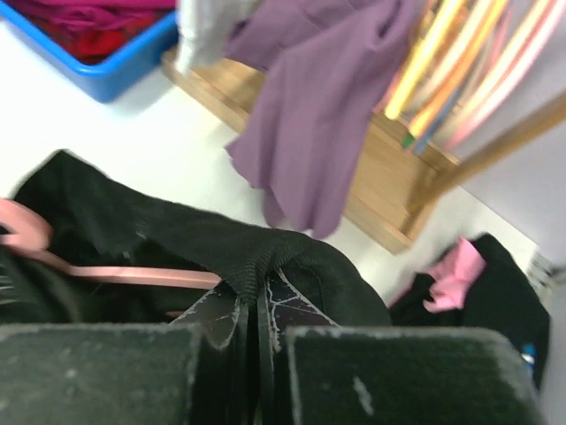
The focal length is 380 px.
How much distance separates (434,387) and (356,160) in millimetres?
362

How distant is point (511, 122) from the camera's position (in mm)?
677

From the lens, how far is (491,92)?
295mm

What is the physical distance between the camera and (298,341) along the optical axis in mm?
35

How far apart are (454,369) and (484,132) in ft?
2.579

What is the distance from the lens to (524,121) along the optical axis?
50.7 centimetres

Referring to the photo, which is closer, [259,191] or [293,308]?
[293,308]

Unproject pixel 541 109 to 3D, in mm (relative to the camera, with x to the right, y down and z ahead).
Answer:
(314, -125, 484)

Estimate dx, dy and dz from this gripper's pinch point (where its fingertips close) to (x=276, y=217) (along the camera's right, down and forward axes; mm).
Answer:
(0, -9, 468)

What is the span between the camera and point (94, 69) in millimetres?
567

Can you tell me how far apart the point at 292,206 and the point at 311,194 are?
39 millimetres

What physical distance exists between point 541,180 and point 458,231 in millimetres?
165

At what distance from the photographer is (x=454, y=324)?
592mm

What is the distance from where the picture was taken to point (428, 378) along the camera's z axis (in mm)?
32

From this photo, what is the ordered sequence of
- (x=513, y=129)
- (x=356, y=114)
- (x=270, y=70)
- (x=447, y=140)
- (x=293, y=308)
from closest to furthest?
1. (x=293, y=308)
2. (x=447, y=140)
3. (x=356, y=114)
4. (x=270, y=70)
5. (x=513, y=129)

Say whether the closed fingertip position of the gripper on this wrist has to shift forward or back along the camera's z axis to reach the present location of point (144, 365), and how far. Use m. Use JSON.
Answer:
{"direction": "back", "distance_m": 0.117}

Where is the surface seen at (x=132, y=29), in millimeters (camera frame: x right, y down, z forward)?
(-254, -307, 625)

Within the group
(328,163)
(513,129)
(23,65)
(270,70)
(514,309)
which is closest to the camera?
(328,163)

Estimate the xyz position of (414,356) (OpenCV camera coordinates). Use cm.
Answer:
(1.1, 1.2, 3.4)

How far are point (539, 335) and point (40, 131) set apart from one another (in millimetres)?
868

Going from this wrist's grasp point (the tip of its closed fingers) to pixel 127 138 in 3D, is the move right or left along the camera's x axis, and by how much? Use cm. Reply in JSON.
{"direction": "left", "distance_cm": 27.0}

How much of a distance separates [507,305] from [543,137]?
288 millimetres

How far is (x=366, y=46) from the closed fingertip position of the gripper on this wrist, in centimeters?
22.0

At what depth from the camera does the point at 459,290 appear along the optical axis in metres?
0.610

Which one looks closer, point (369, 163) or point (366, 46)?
point (366, 46)

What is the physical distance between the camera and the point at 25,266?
0.224 m

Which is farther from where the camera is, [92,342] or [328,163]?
[328,163]
